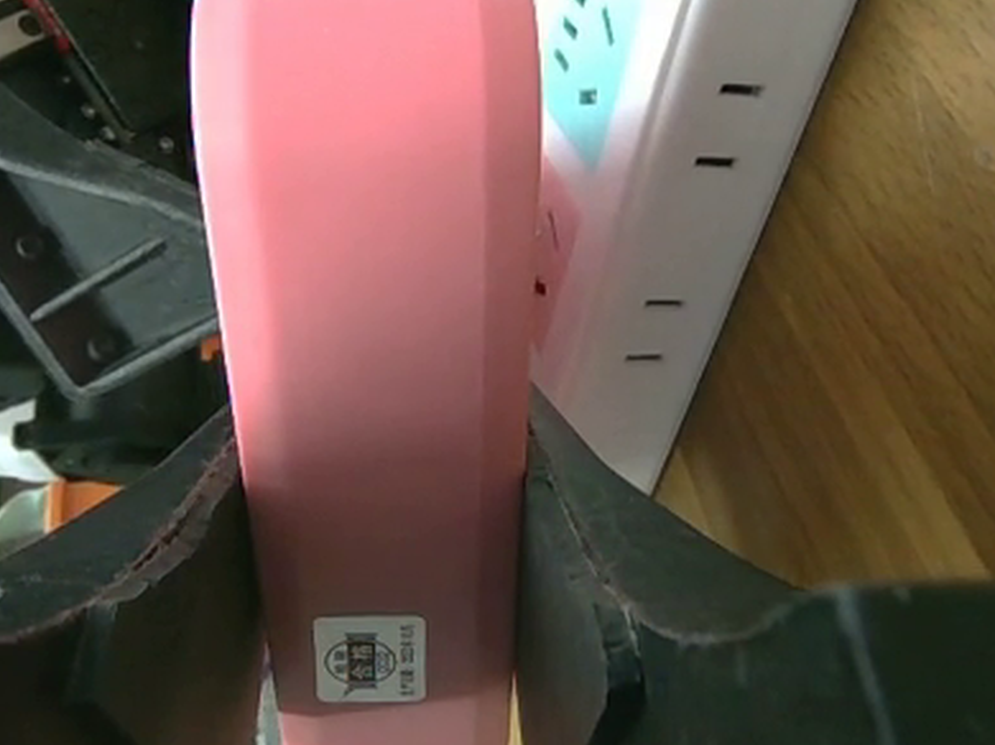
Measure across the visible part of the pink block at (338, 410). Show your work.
Physical size ≈ 2.9 cm
Edges: (235, 410), (524, 410)
Apparent size = 524 − 235 = 289 px
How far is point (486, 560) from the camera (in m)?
0.109
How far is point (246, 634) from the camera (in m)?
0.108
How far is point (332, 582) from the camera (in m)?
0.108
